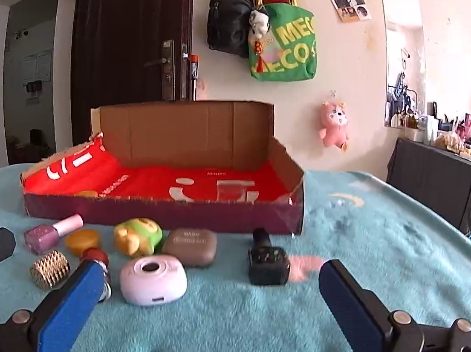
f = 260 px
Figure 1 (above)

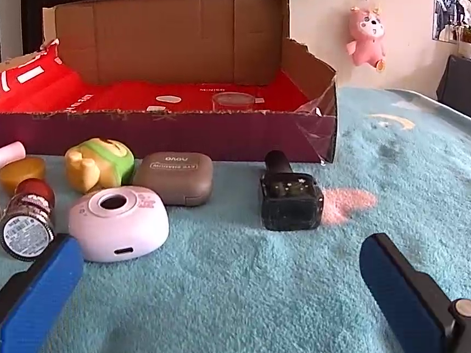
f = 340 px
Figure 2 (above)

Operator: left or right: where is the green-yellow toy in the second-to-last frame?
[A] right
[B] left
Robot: [B] left
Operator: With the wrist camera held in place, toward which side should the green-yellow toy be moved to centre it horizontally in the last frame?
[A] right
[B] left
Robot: [A] right
